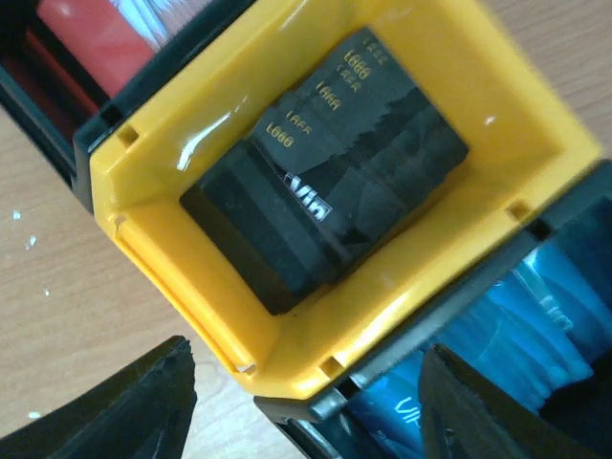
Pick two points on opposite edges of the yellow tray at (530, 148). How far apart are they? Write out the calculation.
Real size: about 16.9 cm
Edge pixels: (168, 297), (497, 24)
Size in the image = sqrt((497 - 168)^2 + (297 - 24)^2) = 428 px
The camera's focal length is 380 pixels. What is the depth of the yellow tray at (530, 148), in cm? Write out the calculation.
Depth = focal length * real size / size in the image = 380 * 16.9 / 428 = 15.0 cm
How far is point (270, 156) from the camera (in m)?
0.191
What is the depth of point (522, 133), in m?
0.141
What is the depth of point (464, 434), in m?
0.066
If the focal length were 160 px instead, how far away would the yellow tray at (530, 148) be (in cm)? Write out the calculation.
Depth = focal length * real size / size in the image = 160 * 16.9 / 428 = 6.3 cm
